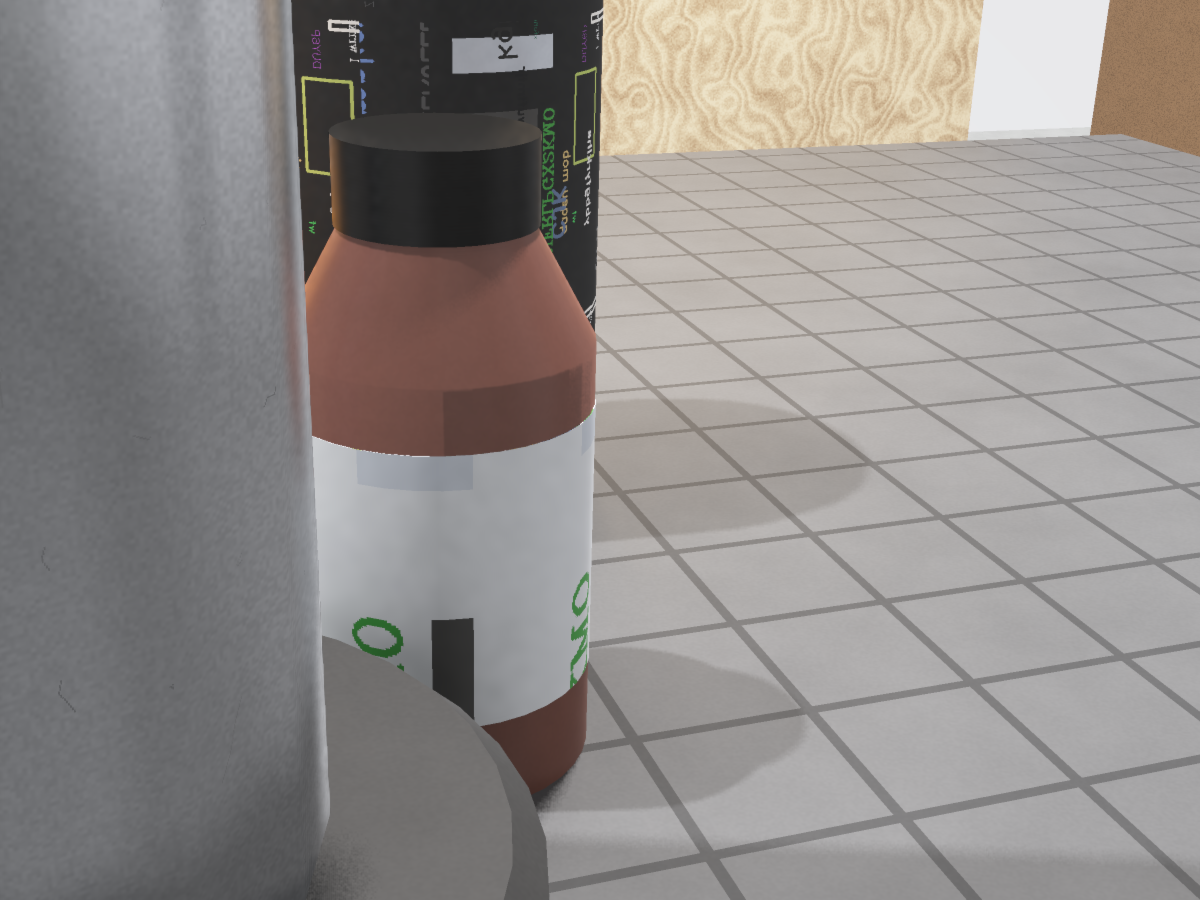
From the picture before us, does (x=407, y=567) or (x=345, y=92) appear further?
(x=345, y=92)

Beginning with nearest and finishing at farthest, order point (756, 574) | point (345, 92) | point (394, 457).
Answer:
point (394, 457), point (345, 92), point (756, 574)

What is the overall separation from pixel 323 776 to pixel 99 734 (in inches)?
1.64

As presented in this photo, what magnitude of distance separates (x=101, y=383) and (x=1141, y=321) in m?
0.419

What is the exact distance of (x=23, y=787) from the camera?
125 millimetres

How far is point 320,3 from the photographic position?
27.3 cm

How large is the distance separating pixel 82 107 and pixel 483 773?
9.6cm

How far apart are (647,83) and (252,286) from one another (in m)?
0.767

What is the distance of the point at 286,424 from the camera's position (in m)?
0.141

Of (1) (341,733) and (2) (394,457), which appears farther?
(2) (394,457)

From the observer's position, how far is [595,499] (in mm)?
341

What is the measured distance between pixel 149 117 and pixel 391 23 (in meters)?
0.164

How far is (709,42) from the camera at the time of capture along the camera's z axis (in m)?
0.873

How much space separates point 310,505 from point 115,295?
42 millimetres

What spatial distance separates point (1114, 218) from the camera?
2.010ft

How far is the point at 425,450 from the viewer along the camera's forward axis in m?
0.208

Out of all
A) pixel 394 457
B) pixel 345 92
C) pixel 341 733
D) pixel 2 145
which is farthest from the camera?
pixel 345 92

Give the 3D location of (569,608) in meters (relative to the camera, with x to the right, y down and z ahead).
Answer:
(-0.005, 0.024, 0.230)

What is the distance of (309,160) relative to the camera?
285 millimetres

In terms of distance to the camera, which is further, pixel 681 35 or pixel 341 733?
pixel 681 35

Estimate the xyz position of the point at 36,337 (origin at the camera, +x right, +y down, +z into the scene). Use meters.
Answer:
(-0.042, -0.008, 0.114)

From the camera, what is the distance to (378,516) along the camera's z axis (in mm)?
212

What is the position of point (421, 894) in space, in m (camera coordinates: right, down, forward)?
(-0.019, 0.047, 0.159)
